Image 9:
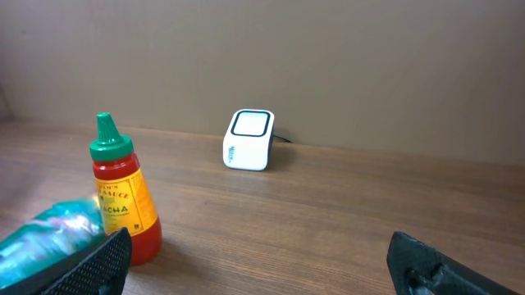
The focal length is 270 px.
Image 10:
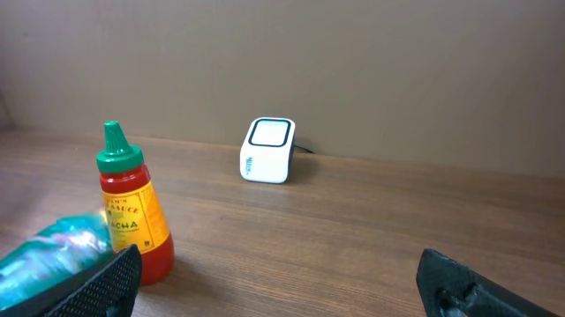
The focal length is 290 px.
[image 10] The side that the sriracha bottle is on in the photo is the left.
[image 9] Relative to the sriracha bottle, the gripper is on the right.
